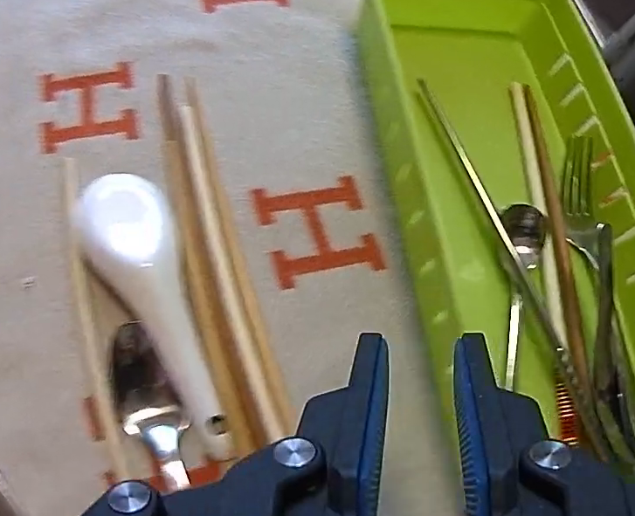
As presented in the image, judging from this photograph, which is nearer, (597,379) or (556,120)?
(597,379)

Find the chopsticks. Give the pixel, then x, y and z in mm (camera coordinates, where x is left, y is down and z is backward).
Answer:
[213, 236], at (42, -8, -216)

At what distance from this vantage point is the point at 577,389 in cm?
21.1

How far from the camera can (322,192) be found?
0.772ft

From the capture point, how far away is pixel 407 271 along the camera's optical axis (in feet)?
0.754

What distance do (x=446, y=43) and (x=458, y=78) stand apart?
0.025 m

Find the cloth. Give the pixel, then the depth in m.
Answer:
(320, 34), 0.266 m

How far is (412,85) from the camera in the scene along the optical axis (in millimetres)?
263

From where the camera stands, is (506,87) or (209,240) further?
(506,87)

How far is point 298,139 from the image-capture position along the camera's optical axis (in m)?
0.242

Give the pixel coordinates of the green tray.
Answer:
(459, 34)

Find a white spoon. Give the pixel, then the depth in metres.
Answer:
(135, 236), 0.197 metres

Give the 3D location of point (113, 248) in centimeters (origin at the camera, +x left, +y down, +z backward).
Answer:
(7.8, -0.3, -19.3)

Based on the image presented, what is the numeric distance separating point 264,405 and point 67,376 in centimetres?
7.9

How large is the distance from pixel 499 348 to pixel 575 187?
0.097 m

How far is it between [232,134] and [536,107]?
0.538 ft

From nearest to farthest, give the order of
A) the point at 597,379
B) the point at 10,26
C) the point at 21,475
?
the point at 21,475
the point at 597,379
the point at 10,26

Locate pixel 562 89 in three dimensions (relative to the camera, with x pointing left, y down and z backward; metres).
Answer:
(-0.132, -0.092, -0.261)

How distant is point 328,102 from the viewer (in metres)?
0.252

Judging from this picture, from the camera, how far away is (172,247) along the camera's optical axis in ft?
0.663

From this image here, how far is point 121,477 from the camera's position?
183 millimetres
